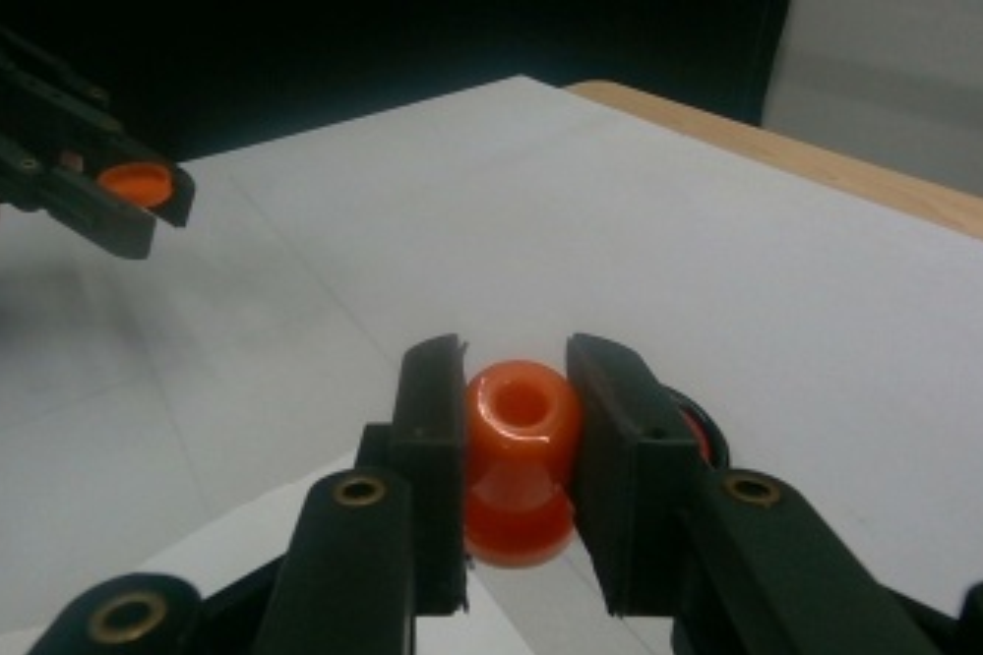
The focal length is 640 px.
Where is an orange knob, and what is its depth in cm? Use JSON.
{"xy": [523, 411], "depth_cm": 9.4}
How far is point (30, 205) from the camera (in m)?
0.244
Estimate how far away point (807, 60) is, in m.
1.541
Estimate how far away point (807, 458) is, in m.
0.228
